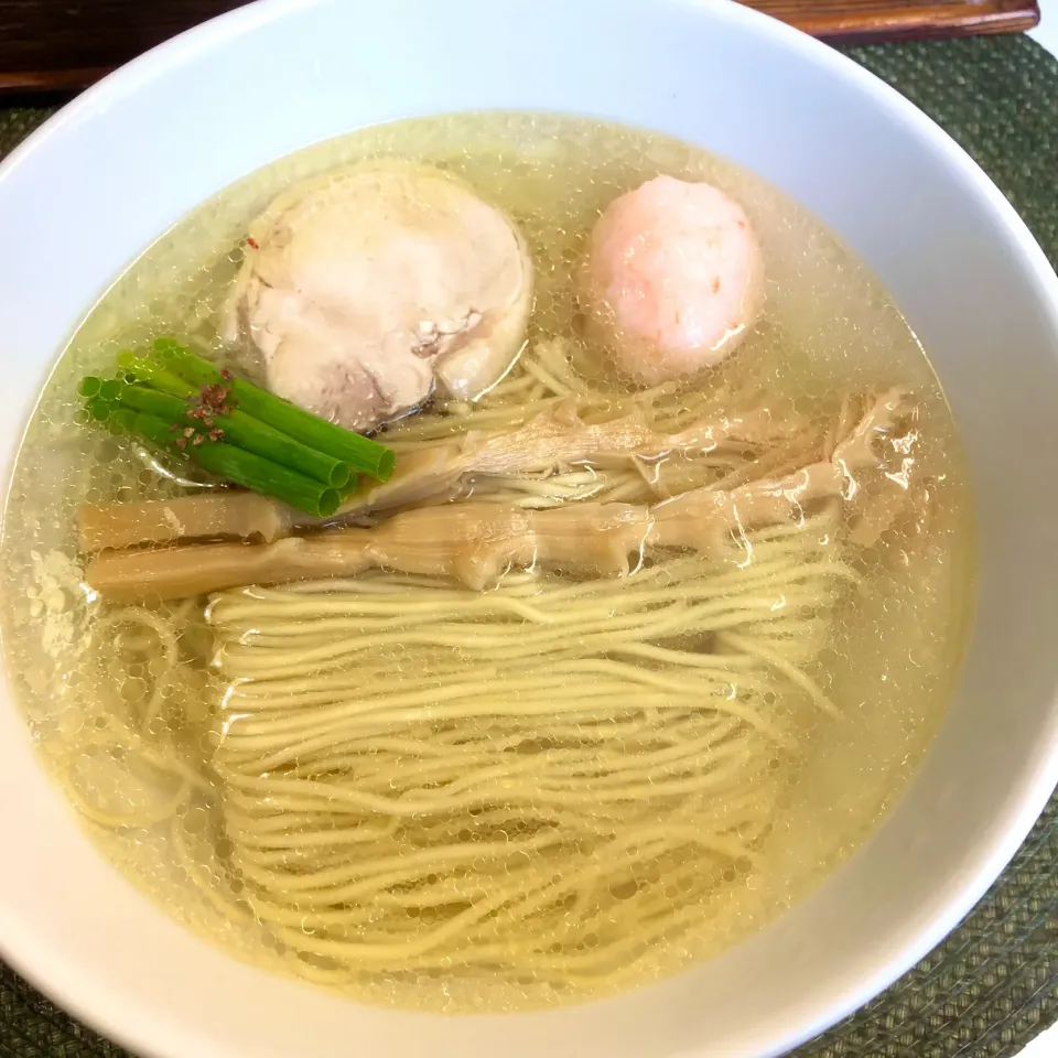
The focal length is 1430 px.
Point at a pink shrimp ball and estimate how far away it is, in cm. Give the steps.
Position in the image: (670, 280)
Opposite edges: (646, 384), (694, 183)
Size in pixels = √((694 - 646)² + (384 - 183)²) = 207 px
Actual size ≈ 3.9 cm
Distance from the camera = focal length · actual size / size in pixels = 1430 · 3.9 / 207 = 26.9 cm
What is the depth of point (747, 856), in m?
0.257
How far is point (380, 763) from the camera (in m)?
0.265
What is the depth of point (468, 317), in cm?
27.9
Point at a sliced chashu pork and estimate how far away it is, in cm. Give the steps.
Position in the image: (382, 291)
Opposite edges: (230, 306), (530, 278)
Size in pixels = √((530 - 230)² + (306 - 278)²) = 301 px
Actual size ≈ 5.8 cm
Distance from the camera = focal length · actual size / size in pixels = 1430 · 5.8 / 301 = 27.6 cm
